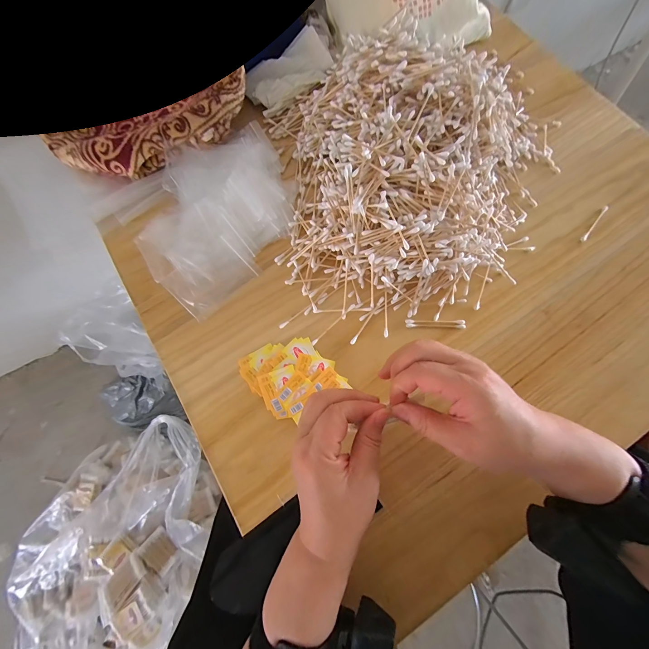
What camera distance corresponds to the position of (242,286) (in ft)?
1.17

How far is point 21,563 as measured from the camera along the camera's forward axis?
610 millimetres

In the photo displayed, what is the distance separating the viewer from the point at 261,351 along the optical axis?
1.087 ft

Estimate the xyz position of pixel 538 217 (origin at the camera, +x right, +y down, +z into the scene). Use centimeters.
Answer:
(29.5, -14.7, 38.5)

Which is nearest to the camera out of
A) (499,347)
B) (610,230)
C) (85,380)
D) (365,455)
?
(365,455)

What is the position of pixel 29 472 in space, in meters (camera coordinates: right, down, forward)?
(-0.790, 0.396, 0.746)

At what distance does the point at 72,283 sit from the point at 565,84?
5.117 ft

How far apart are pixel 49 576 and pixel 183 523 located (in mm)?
335

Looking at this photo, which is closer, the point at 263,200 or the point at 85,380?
the point at 263,200

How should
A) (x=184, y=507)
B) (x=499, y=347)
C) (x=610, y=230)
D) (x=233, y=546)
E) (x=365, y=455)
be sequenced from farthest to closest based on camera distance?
(x=184, y=507) > (x=610, y=230) > (x=499, y=347) > (x=233, y=546) > (x=365, y=455)

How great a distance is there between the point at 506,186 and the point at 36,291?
1461mm

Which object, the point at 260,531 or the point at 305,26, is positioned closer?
the point at 260,531

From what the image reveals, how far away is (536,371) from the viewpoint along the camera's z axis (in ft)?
1.07

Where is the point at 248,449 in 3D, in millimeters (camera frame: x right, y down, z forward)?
(-83, 135, 301)

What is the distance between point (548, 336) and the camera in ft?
1.11

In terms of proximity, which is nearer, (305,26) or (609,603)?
(609,603)

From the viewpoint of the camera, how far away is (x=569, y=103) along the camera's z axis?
43.9 cm

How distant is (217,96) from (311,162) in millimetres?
138

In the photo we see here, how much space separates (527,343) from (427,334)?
0.12 meters

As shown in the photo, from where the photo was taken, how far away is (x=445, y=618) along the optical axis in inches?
26.08

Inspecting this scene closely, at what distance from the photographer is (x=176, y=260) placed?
0.34 metres

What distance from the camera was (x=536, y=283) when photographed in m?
0.36

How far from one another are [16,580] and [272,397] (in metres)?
0.80
